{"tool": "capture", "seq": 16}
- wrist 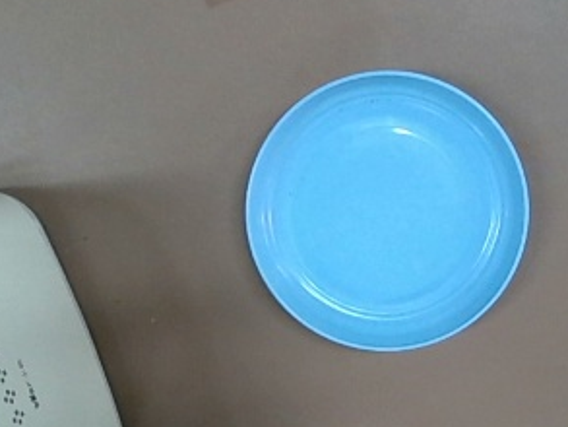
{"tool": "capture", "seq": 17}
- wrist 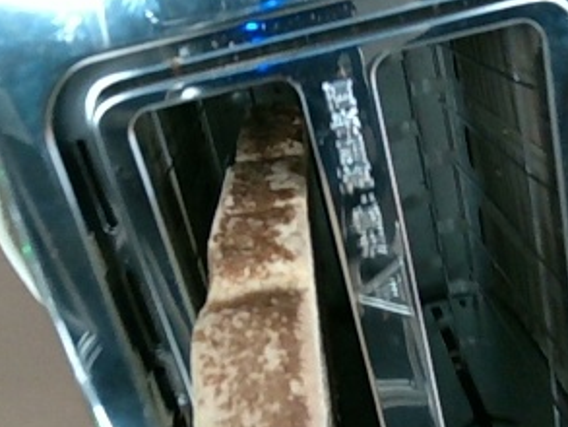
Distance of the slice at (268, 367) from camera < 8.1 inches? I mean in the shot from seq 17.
Yes.

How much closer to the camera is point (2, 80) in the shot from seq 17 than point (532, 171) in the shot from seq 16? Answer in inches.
14.8 inches.

